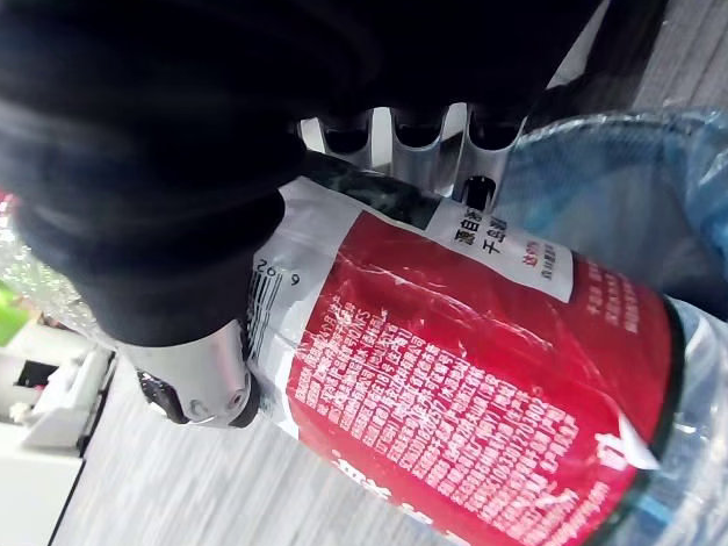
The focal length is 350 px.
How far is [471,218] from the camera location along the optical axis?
0.272ft

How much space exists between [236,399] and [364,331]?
3.2 cm

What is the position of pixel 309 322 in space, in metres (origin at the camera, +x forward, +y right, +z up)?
(0.072, -0.011, -0.010)

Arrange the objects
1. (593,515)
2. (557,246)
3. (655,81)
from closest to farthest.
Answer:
(593,515) < (557,246) < (655,81)

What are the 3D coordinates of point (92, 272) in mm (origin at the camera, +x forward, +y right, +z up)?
(48, -38, 0)

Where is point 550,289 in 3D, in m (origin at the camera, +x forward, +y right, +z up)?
(0.068, 0.036, -0.003)

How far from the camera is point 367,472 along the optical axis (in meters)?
0.072

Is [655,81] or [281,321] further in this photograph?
[655,81]

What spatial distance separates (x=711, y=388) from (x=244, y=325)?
84mm

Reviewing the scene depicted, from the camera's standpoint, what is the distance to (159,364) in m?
0.061

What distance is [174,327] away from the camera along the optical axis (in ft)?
0.192

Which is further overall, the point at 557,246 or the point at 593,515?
the point at 557,246

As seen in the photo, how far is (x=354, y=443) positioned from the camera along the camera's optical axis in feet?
0.234

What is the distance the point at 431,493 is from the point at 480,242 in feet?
0.169

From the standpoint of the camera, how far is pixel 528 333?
6.3 cm

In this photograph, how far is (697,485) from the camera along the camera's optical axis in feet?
0.174

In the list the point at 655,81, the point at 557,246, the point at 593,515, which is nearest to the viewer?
the point at 593,515

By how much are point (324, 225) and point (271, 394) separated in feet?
0.129

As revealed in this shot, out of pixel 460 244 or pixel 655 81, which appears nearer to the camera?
pixel 460 244

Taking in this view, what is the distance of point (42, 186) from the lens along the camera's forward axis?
0.161ft

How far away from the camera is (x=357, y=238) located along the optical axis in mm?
76

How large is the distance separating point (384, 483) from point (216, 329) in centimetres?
4.6

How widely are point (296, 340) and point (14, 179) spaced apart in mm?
51
